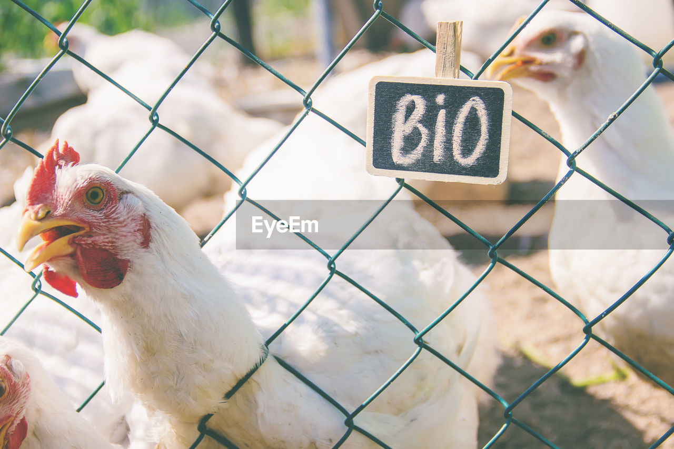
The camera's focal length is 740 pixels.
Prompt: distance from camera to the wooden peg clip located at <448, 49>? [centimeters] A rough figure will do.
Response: 36

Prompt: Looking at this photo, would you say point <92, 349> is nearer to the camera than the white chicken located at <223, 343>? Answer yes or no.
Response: No

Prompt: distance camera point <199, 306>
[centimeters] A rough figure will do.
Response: 43

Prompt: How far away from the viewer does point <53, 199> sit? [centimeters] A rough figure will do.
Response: 40

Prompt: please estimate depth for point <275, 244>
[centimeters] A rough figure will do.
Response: 60

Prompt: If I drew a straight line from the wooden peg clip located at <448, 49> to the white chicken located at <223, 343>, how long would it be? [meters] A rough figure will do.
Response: 0.21

